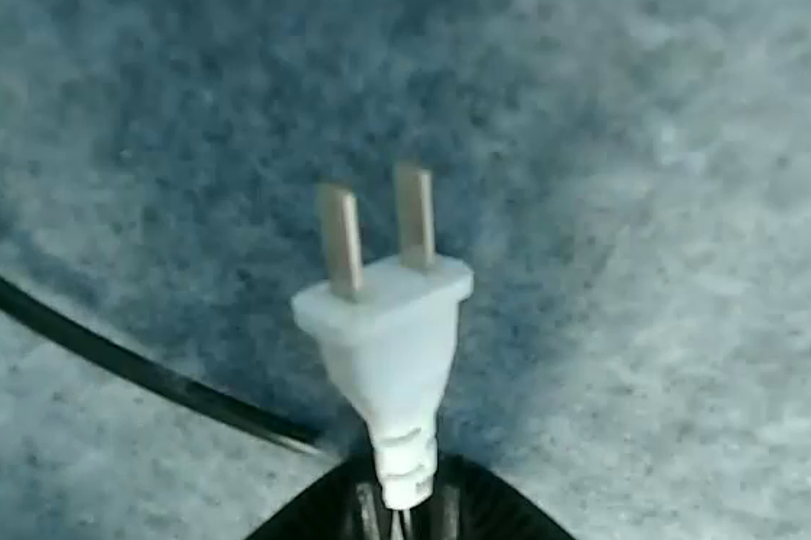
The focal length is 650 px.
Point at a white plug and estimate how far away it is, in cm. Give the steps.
Position in the image: (381, 319)
Endpoints: (294, 315), (454, 347)
Size in pixels = √((454 − 294)² + (347 − 315)²) = 163 px
Actual size ≈ 2.3 cm
Distance from the camera = focal length × actual size ÷ size in pixels = 650 × 2.3 ÷ 163 = 9.2 cm
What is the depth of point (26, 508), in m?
0.133
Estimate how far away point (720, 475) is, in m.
0.110
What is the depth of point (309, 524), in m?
0.100
